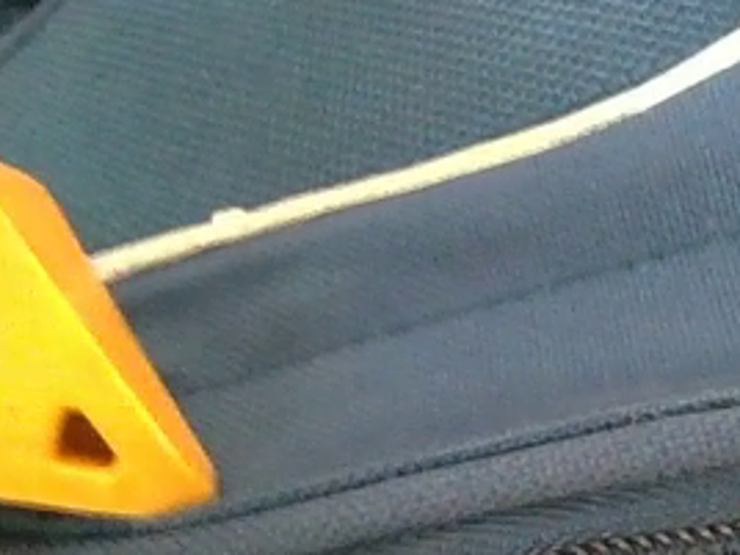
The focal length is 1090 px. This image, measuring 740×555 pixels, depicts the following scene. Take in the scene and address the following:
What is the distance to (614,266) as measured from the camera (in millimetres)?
106

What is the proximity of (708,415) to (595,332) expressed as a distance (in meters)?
0.02

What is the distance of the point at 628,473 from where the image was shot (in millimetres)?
86

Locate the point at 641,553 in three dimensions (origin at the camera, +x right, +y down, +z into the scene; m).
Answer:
(0.023, 0.023, 0.088)

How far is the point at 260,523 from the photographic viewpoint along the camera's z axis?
95 mm

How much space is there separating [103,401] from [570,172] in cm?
5.1

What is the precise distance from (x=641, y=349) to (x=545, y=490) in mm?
18

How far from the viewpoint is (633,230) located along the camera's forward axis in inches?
4.17

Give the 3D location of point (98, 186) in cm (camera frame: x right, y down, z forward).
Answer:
(-3.6, -1.2, 15.6)

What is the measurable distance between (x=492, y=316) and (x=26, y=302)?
1.73 inches

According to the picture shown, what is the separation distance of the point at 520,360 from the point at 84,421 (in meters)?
0.04

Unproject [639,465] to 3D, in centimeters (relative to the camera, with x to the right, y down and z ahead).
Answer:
(2.2, 1.5, 8.5)

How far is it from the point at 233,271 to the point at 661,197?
49 mm

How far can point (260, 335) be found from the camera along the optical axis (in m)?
0.12

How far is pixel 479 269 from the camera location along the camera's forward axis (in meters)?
0.11

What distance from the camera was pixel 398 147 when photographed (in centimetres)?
12.5

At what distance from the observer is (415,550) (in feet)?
0.30

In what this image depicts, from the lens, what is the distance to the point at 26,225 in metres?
0.09
